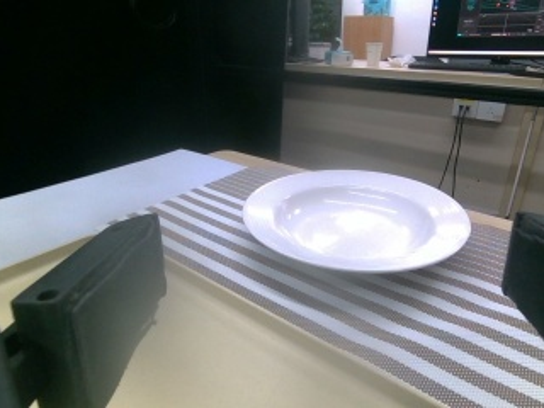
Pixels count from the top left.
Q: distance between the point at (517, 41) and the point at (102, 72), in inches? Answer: 62.6 in
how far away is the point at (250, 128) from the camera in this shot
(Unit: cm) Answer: 148.6 cm
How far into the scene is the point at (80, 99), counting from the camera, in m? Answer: 1.295 m
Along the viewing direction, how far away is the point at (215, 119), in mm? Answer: 1595 mm
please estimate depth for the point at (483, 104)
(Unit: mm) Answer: 1237 mm
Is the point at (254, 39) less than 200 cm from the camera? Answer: yep
